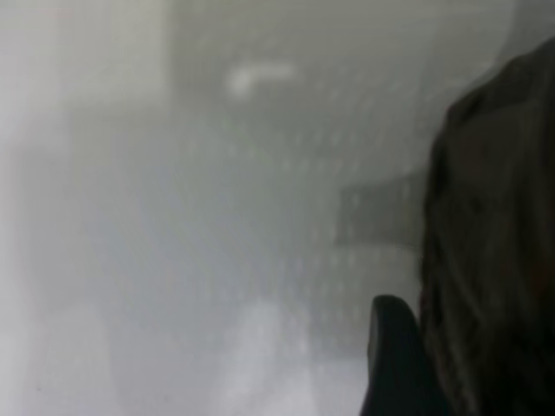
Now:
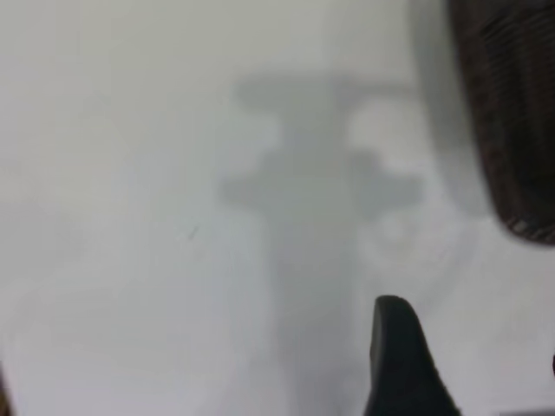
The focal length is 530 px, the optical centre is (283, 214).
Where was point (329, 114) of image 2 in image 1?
[74, 242]
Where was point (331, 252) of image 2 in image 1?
out of view
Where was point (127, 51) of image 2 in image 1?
out of view
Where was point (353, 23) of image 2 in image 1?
[157, 18]
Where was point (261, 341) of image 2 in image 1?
out of view
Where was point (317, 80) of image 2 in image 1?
[44, 152]
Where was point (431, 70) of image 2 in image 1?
[339, 173]
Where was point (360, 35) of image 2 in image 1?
[174, 53]
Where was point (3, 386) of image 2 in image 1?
out of view
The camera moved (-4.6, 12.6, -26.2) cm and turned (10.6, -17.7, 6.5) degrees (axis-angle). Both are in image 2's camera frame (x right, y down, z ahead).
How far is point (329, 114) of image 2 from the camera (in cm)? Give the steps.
Same point in image 1: (74, 242)
Lens distortion: small
Corrected for the turn = (74, 242) rotated by (-10.6, 17.7, -6.5) degrees = (254, 351)
Shift in y = 351 − 114 = 237 px
Pixels from centre = 351 − 214 = 137 px
Depth = (focal length × move down − pixels from centre × move ahead) ÷ shift = (530 × 12.6 − 137 × (-26.2)) ÷ 237 = (6678 − (-3589.4)) ÷ 237 = 10267.4 ÷ 237 = 43.3 cm
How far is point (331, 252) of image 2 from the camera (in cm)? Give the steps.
Same point in image 1: out of view, so can't triangulate
Depth by eye ≈ 45.6 cm
